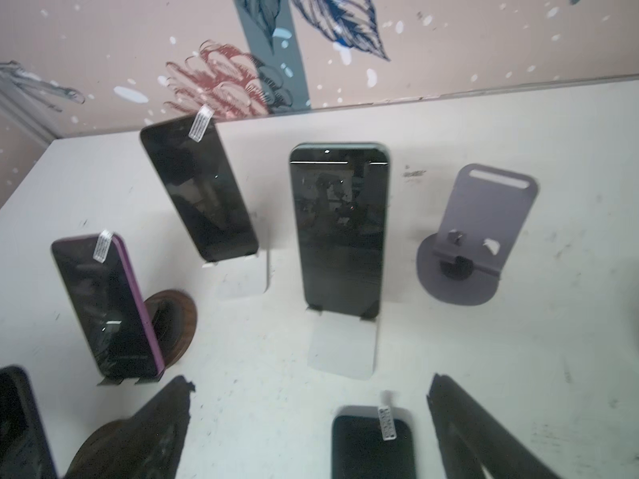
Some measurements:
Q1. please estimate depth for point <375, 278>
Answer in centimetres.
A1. 22.3 centimetres.

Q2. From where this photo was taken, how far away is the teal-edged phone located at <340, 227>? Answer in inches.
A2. 8.2 inches.

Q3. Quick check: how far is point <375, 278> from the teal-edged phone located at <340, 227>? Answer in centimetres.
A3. 5.1 centimetres.

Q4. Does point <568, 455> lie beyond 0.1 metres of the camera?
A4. Yes.

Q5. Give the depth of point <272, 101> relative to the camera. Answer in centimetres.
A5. 51.5 centimetres.

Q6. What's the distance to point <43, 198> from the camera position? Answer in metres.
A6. 0.501 metres.

